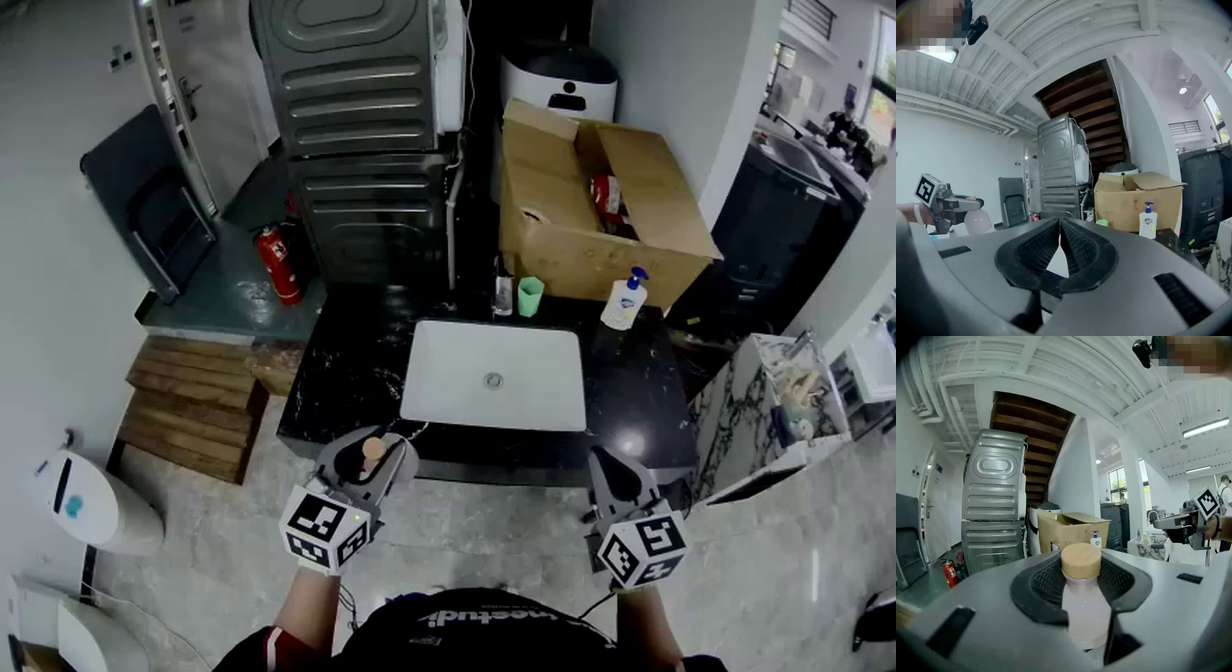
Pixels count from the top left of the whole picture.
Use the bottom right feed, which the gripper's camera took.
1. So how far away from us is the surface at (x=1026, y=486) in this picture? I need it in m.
That's 2.22 m.
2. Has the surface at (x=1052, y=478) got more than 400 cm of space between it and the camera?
No.
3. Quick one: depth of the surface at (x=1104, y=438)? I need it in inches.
It's roughly 78 in from the lens.
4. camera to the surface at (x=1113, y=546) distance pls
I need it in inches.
That's 51 in.
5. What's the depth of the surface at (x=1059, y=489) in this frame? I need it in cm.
It's about 200 cm away.
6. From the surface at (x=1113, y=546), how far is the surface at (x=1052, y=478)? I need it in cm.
200 cm or so.
